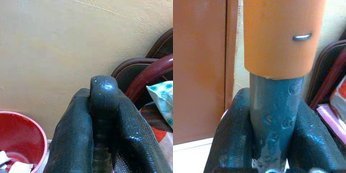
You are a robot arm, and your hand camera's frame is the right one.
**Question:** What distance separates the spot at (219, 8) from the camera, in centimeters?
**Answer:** 47.1

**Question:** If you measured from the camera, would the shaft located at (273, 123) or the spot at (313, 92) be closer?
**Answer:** shaft located at (273, 123)

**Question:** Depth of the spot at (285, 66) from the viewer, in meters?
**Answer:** 0.057

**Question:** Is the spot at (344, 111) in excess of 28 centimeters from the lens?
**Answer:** Yep.

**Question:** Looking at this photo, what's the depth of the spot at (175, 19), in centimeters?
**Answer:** 44.2

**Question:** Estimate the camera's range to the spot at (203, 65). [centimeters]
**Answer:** 57.7

